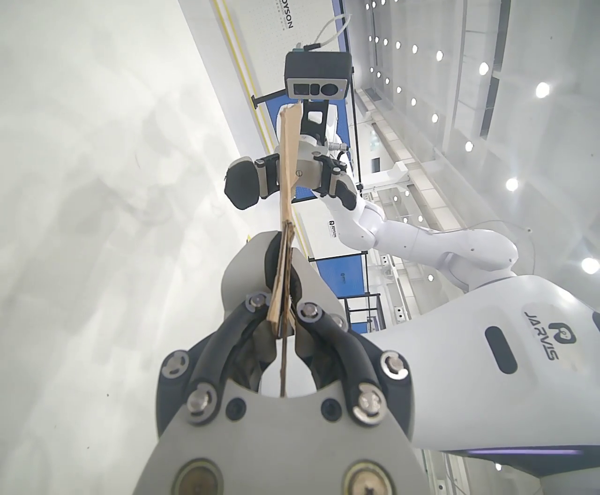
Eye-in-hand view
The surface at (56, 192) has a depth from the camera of 19 cm.
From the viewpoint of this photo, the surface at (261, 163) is 26 cm away.
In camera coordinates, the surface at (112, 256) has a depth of 24 cm.
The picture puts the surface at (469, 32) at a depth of 351 cm.
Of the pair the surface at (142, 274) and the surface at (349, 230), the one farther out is the surface at (349, 230).
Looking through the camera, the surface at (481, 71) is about 356 cm away.
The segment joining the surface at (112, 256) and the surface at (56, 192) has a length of 8 cm.
